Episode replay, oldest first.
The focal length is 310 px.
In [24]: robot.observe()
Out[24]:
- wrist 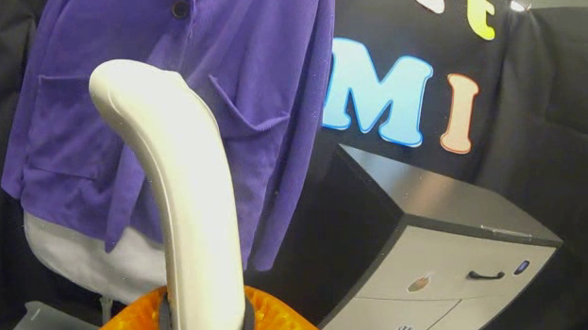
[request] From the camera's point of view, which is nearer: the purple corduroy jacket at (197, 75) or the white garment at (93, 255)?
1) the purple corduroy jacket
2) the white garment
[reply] 1
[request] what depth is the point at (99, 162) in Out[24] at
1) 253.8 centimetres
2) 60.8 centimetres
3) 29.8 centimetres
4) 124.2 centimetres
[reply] 3
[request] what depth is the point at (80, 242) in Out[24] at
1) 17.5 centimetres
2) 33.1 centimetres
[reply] 2
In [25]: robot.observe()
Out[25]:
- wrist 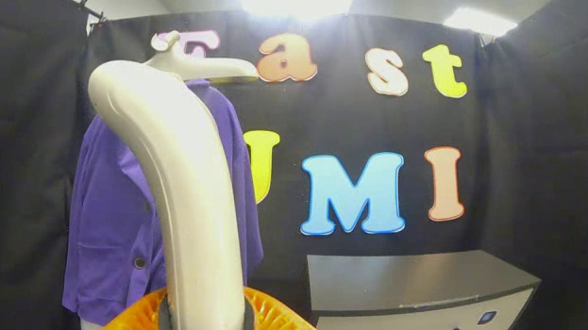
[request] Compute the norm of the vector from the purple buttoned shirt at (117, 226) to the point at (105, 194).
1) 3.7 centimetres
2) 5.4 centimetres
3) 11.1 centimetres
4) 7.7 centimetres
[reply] 4
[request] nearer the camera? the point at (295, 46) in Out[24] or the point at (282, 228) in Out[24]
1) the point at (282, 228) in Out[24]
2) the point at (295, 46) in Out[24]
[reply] 2
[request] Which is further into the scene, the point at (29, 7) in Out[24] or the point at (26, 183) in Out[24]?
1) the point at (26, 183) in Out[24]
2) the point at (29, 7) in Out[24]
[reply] 2
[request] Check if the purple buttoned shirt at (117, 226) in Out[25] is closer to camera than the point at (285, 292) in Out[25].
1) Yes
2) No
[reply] 1
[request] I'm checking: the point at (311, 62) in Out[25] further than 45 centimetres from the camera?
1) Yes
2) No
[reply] 1
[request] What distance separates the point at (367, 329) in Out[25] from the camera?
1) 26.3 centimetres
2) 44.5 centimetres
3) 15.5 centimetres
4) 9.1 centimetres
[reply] 2
